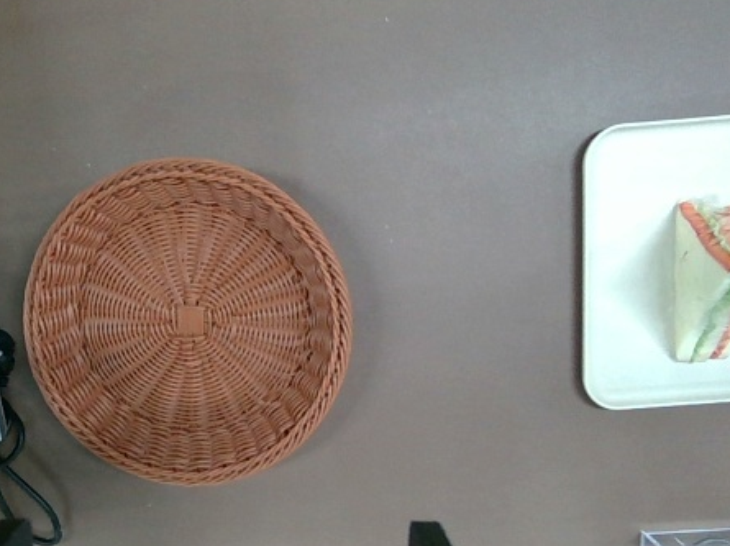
- How much distance separates the camera from the wicker basket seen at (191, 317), in centimetres? Roughly is fine. Answer in JSON.
- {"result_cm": 60}
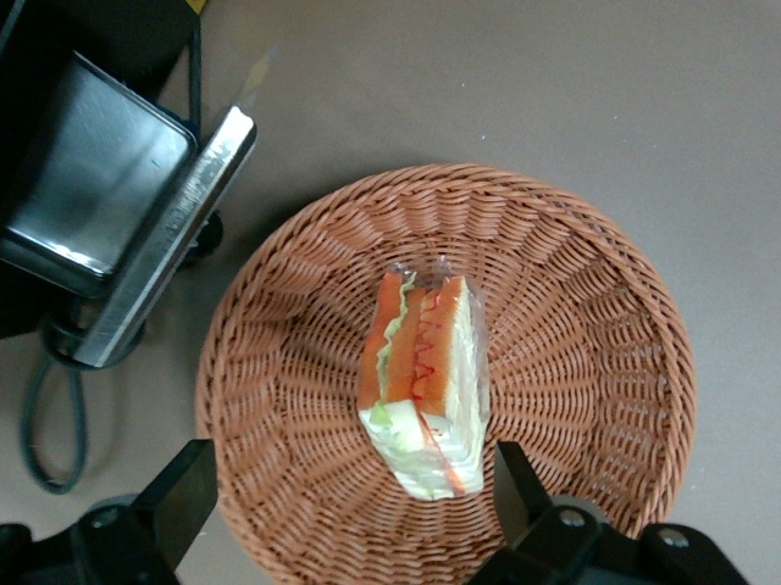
- How much distance separates the camera from the wicker basket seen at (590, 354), in centimetres? Roughly is fine. Answer in JSON.
- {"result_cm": 31}
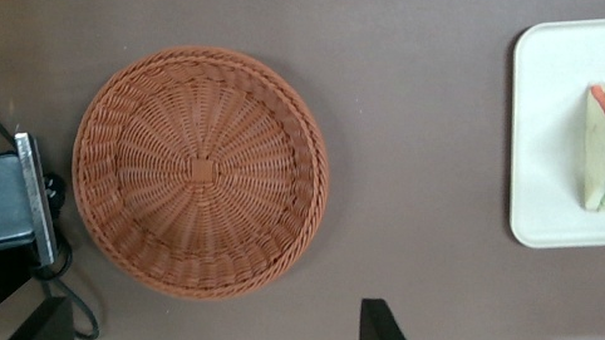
- How much distance separates the camera from the wicker basket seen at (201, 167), in centimetres? Roughly is fine. Answer in JSON.
- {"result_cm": 59}
